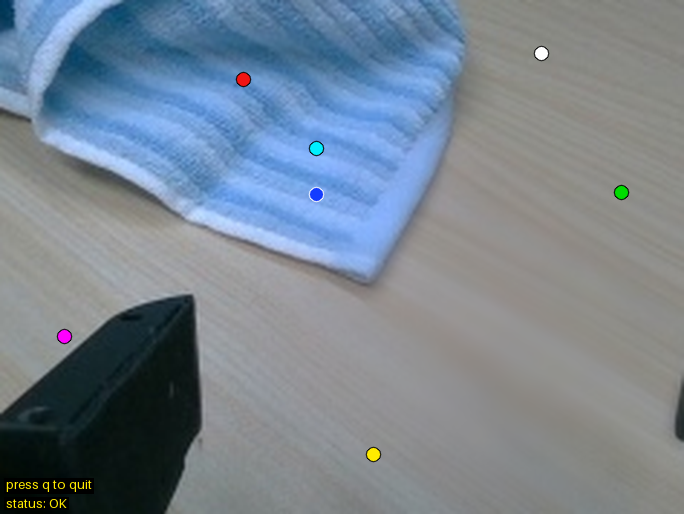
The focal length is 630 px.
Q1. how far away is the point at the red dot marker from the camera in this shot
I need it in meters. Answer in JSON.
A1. {"value_m": 0.217}

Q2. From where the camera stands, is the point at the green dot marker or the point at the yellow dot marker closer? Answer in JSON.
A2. {"value": "point at the yellow dot marker"}

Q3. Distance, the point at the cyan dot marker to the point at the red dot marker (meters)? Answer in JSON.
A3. {"value_m": 0.034}

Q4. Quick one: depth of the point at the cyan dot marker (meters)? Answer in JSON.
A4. {"value_m": 0.216}

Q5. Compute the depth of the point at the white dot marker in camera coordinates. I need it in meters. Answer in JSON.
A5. {"value_m": 0.294}

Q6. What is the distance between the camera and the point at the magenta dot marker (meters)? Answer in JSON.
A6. {"value_m": 0.161}

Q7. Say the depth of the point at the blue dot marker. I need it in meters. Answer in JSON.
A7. {"value_m": 0.203}

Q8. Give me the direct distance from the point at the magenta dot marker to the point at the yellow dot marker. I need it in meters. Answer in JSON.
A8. {"value_m": 0.083}

